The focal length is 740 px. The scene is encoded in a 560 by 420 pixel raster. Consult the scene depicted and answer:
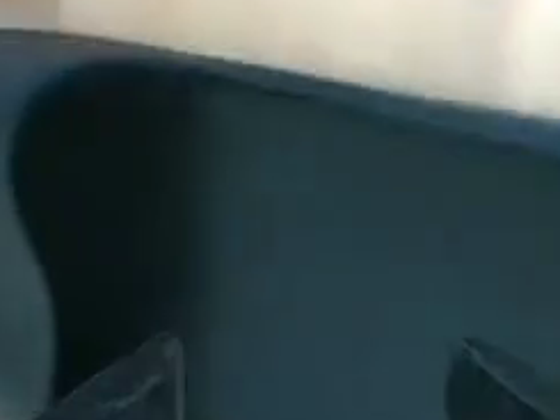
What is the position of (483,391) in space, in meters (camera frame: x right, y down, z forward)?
(0.025, 0.022, 0.090)

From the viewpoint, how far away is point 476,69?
17.5 centimetres

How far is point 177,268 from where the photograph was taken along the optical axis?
0.20m

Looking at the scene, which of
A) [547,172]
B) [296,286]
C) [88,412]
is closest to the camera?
[88,412]

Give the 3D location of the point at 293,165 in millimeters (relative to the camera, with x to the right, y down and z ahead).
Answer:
(3, -11, 187)

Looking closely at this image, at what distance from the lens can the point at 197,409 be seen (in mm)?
199

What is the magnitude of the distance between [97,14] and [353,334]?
0.12 meters

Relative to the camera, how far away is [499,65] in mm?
172

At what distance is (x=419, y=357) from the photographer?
0.18 metres

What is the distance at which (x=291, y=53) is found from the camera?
197mm

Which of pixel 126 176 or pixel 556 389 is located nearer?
pixel 556 389

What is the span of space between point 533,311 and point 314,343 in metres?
0.05

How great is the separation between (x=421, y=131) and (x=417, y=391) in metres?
0.06

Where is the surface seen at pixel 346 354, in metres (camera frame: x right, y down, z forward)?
(0.016, 0.037, 0.186)

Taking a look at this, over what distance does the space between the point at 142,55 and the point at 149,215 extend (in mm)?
43

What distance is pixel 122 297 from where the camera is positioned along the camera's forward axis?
194 millimetres

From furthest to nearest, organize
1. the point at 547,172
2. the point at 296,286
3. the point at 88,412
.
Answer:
the point at 296,286 → the point at 547,172 → the point at 88,412

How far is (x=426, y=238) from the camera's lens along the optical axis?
176 millimetres

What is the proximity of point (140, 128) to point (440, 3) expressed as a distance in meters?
0.08

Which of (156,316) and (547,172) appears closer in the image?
(547,172)

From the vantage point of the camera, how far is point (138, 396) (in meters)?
0.08

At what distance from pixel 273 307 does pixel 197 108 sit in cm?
5.5

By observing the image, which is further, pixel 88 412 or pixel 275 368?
pixel 275 368
